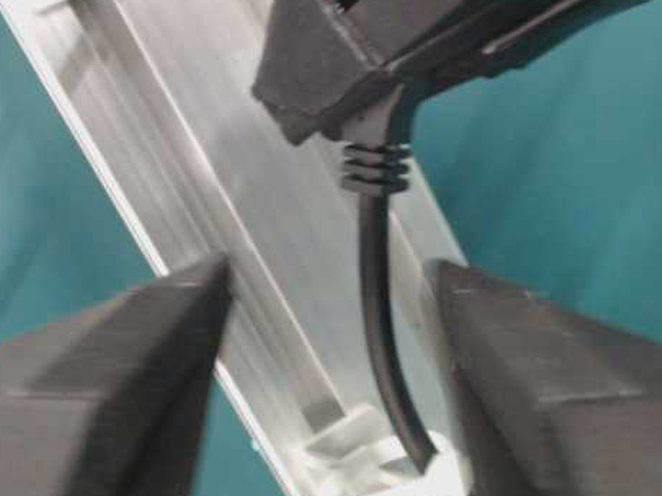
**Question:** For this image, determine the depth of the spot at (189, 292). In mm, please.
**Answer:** About 129 mm

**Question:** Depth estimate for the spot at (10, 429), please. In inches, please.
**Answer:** About 3.3 in

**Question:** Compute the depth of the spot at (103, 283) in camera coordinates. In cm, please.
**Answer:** About 20.9 cm

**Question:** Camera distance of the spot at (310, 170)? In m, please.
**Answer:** About 0.197 m

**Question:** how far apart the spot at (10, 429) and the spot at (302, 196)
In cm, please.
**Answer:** About 11.9 cm

